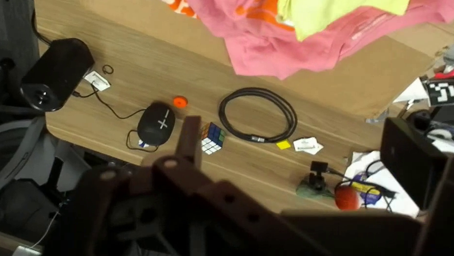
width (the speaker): 9 cm.
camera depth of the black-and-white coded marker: 79 cm.
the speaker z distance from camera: 97 cm.
